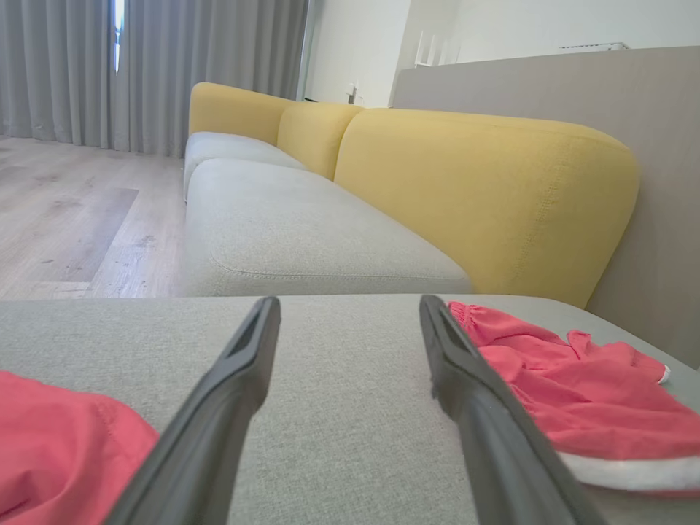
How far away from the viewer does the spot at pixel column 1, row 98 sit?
2.58 m

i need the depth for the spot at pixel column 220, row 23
2.96 m

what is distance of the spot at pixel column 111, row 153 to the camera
2.81 m

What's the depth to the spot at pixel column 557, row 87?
1.02 m

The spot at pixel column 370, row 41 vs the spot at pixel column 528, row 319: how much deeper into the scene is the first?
1.55 m

